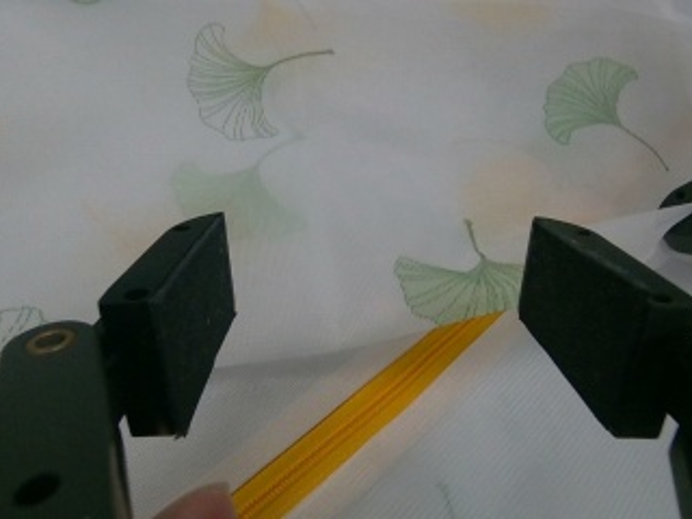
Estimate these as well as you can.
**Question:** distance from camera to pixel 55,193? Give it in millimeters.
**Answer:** 167 millimeters.

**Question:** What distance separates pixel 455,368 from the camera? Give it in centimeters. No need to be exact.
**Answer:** 15 centimeters.

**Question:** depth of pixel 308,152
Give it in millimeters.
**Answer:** 191 millimeters.

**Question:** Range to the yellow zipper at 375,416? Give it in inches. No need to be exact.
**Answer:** 5 inches.

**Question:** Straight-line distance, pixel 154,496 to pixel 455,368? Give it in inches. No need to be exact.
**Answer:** 4 inches.

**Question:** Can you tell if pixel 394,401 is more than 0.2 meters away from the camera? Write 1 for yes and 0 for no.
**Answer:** 0

